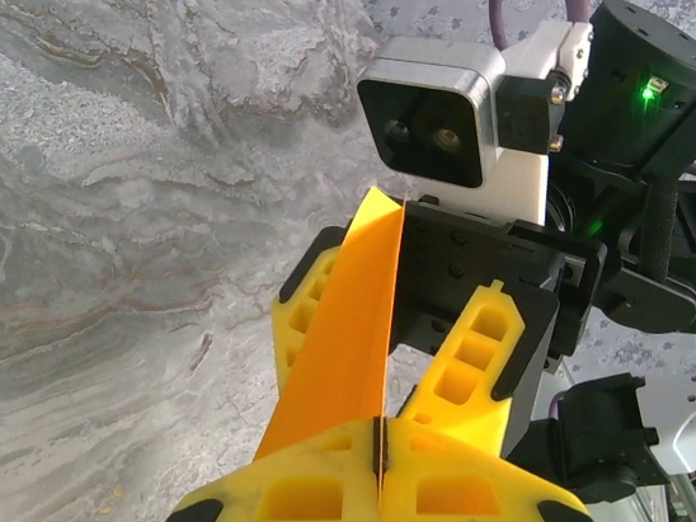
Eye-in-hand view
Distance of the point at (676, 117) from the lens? 7.8 inches.
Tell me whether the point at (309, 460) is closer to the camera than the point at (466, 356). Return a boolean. True
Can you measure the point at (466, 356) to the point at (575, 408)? 12.2 inches.
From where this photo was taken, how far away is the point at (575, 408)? 15.9 inches.
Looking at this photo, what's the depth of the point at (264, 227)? 13.5 inches.
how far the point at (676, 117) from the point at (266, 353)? 9.6 inches.
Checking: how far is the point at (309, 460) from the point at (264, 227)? 11.0 inches.
